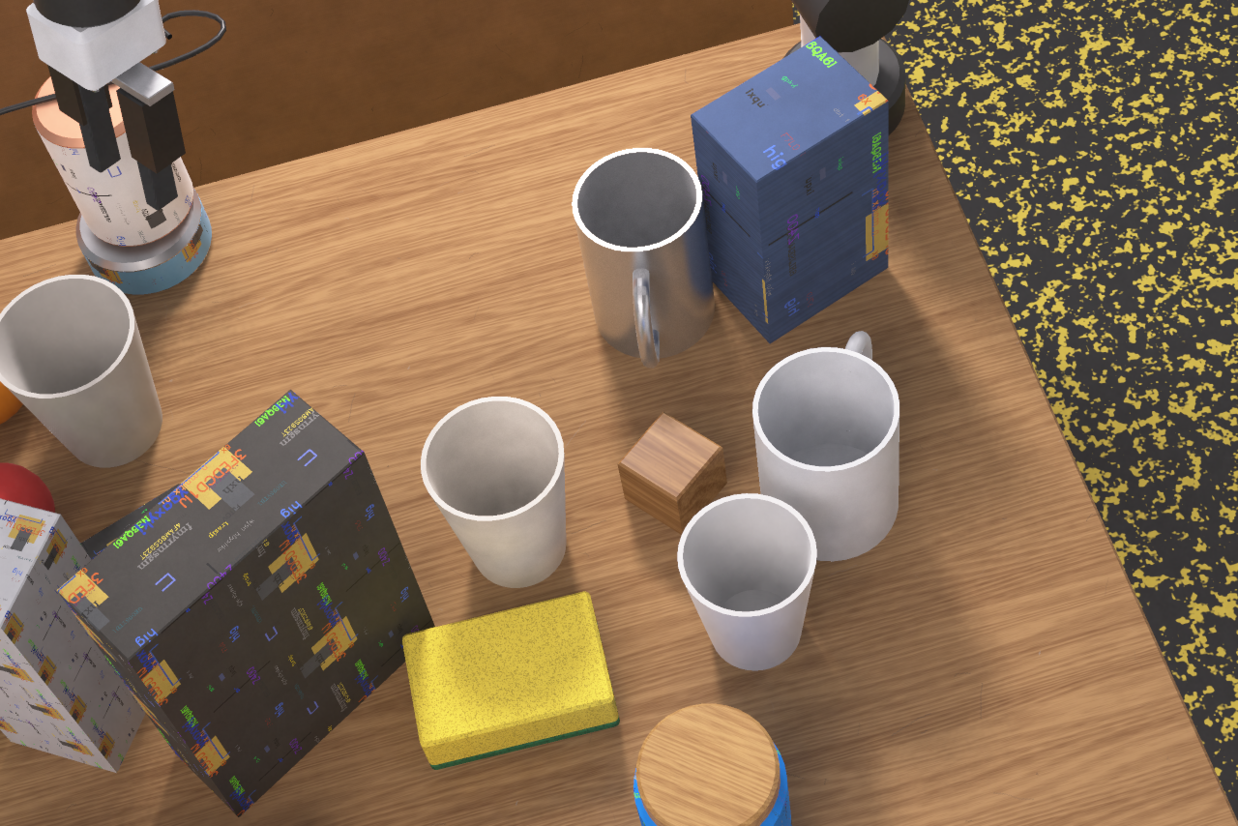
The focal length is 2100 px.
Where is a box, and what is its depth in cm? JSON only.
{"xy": [794, 187], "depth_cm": 121.3}
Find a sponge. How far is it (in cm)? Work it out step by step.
Position in the image: (509, 681)
Edges: (413, 703), (604, 658)
Size in pixels = sqrt((604 - 413)^2 + (703 - 658)^2) = 196 px
Actual size ≈ 11.0 cm
Distance = focal length * actual size / size in pixels = 2100 * 11.0 / 196 = 117.9 cm
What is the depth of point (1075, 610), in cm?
120.5
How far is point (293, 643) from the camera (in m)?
1.125
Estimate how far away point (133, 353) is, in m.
1.260
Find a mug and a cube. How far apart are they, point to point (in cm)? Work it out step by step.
Mug: pixel (650, 277), depth ≈ 125.5 cm
Cube: pixel (672, 472), depth ≈ 123.1 cm
Gap across the image ≈ 11.7 cm
Depth gap = 125.5 - 123.1 = 2.4 cm
Distance = sqrt(gap across the image^2 + depth gap^2) = sqrt(11.7^2 + 2.4^2) = 11.9 cm
